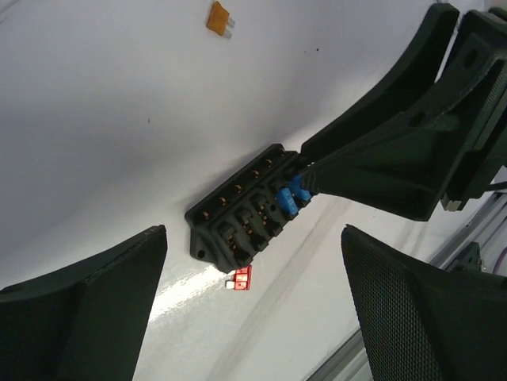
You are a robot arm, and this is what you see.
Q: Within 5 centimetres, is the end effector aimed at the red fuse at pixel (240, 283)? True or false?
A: false
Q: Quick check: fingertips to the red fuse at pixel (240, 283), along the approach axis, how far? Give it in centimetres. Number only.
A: 1.2
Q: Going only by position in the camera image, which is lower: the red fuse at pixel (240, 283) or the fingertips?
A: the red fuse at pixel (240, 283)
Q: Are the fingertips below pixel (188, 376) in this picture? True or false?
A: false
